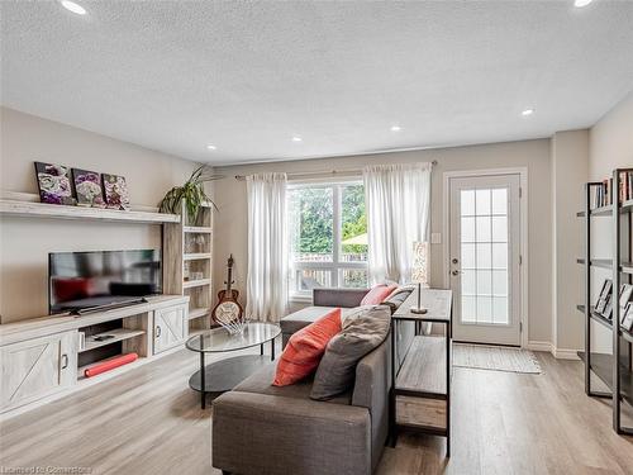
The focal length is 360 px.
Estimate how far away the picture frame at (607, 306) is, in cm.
287.3
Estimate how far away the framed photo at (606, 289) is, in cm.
299.2
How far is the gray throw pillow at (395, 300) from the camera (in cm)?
293.6
